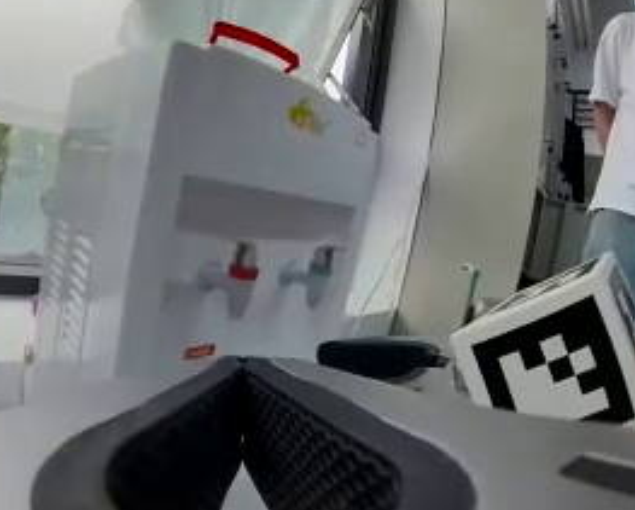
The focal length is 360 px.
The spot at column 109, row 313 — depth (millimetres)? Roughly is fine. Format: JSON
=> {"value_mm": 251}
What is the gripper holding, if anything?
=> The gripper doesn't appear to be holding anything.
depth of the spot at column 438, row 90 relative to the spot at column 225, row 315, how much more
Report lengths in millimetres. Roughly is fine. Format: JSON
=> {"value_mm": 1025}
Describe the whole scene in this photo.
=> A white water dispenser with two taps and a red handle on top stands in a bright room, close to a window. To the right are a dark object lying on a white surface and a white box with a black square pattern. A person in a white T-shirt is partly visible at the right edge.
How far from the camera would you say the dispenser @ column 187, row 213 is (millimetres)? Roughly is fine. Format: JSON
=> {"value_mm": 253}
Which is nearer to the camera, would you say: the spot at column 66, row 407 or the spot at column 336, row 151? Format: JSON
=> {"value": "spot at column 66, row 407"}
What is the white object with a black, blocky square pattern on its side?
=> A box with a printed marker
